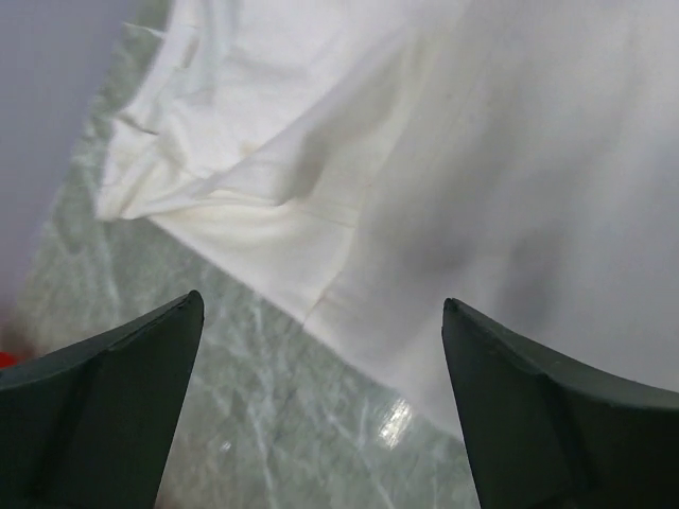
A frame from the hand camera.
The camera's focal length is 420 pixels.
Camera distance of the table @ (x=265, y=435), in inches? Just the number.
10.4
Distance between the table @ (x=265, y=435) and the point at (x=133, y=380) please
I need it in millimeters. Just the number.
185
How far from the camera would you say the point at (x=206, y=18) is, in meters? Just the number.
0.299
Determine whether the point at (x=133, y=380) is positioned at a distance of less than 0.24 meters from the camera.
Yes.
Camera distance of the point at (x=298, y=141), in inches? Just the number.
9.5
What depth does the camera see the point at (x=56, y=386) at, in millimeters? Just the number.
73
